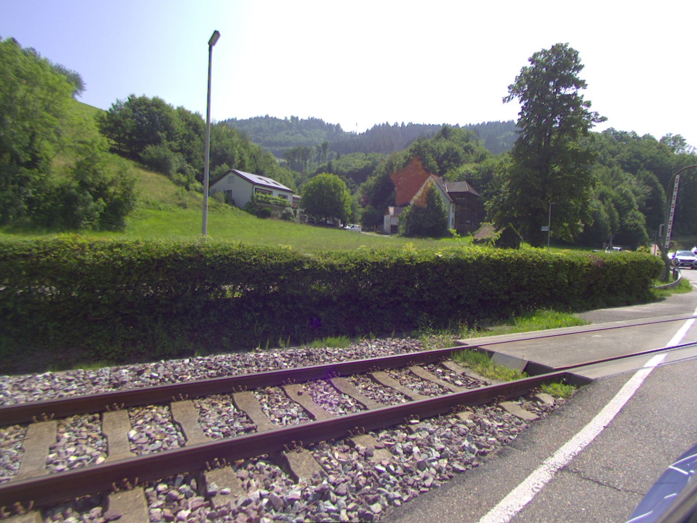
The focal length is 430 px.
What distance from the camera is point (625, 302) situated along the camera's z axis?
13522mm

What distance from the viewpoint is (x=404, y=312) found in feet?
29.5

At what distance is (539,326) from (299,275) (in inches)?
192

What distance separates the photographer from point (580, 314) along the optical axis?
10.8 meters

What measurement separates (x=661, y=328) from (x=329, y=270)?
261 inches

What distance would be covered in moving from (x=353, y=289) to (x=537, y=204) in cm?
5367

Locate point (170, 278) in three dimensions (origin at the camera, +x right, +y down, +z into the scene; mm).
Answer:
(-2836, 255, 6796)

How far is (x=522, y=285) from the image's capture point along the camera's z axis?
10619 millimetres

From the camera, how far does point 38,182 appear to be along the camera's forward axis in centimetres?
4129

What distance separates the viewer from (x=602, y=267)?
492 inches

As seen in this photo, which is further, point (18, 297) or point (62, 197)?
point (62, 197)

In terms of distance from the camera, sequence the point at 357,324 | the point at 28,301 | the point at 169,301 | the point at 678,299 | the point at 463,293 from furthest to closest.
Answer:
1. the point at 678,299
2. the point at 463,293
3. the point at 357,324
4. the point at 169,301
5. the point at 28,301

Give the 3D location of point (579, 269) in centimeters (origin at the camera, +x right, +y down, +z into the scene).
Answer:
(608, 20, 1156)

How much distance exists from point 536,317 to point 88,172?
44.2 m

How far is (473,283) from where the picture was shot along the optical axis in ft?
31.3

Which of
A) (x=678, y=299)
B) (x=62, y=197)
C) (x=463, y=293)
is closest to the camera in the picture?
(x=463, y=293)

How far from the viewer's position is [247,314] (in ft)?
24.6

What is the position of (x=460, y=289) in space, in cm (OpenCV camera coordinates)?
(242, 58, 943)

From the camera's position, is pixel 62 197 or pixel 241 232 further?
pixel 241 232

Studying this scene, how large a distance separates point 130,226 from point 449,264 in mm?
47816

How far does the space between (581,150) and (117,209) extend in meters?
57.9

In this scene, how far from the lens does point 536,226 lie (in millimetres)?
61579

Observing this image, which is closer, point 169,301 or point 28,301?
point 28,301
